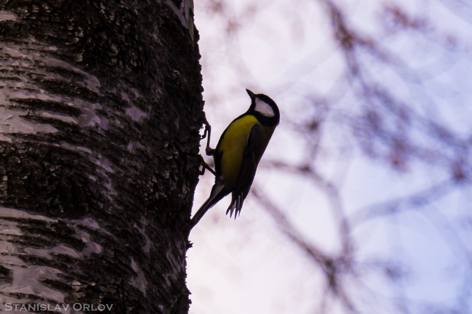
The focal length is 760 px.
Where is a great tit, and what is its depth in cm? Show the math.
Pixel: (240, 153)
Opposite edges: (191, 227), (267, 96)
Size in pixels = √((267 - 191)² + (227 - 96)²) = 151 px
Actual size ≈ 12.3 cm
Depth = focal length × actual size / size in pixels = 760 × 12.3 / 151 = 61.9 cm
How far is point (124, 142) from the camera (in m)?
0.36
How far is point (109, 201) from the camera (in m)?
0.35
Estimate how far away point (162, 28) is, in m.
0.40
